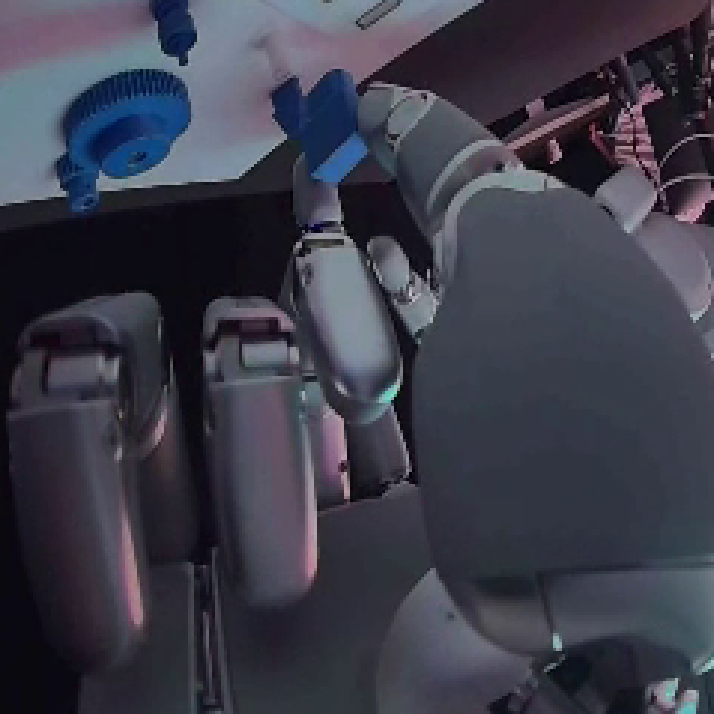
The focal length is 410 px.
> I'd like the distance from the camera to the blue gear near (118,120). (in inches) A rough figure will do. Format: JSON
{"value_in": 6}
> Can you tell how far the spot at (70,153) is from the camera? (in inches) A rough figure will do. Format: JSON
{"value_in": 6}
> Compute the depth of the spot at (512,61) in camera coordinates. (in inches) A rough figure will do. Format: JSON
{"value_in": 13}
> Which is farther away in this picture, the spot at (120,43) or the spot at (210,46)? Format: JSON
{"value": "spot at (210,46)"}
